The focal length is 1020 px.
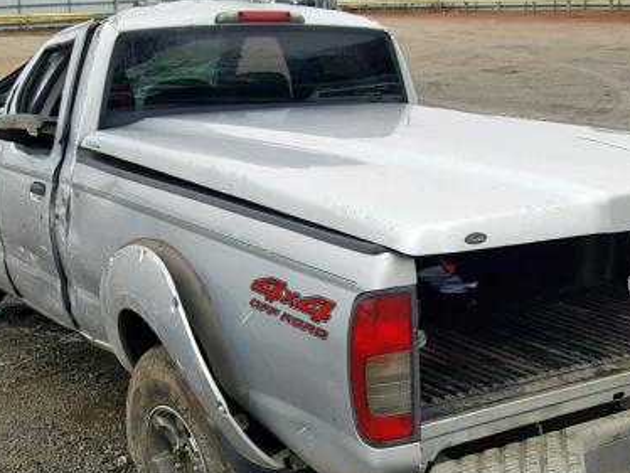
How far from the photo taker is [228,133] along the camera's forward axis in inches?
169

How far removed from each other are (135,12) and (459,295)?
2160mm

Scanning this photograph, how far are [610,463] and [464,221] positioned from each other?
954mm

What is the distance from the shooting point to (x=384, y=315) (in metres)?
2.67

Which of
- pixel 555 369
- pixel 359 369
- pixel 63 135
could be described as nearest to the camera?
pixel 359 369

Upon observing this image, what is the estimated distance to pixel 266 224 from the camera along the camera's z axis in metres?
3.13

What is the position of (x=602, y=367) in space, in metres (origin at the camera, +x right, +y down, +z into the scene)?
(0.94, 0.43, 3.28)

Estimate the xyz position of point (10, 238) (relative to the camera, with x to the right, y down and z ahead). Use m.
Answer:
(-1.50, 0.01, 5.10)

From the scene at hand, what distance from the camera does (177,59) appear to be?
16.3ft

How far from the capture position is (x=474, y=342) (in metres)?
3.68

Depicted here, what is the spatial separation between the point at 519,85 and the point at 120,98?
17031mm

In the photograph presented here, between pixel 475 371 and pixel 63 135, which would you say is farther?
pixel 63 135

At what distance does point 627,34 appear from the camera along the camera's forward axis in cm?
3264

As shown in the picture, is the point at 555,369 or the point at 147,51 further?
the point at 147,51

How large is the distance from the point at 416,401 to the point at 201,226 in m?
1.03

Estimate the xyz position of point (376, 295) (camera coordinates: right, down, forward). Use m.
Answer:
(0.16, 0.15, 2.66)

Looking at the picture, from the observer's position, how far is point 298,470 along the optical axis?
128 inches

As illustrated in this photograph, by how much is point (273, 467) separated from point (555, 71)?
20.8 metres

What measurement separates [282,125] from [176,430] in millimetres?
1507

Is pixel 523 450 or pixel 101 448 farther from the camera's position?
pixel 101 448

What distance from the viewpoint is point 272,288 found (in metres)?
3.02

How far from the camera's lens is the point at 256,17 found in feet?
17.0

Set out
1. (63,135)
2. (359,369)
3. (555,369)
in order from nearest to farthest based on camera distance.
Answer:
(359,369)
(555,369)
(63,135)
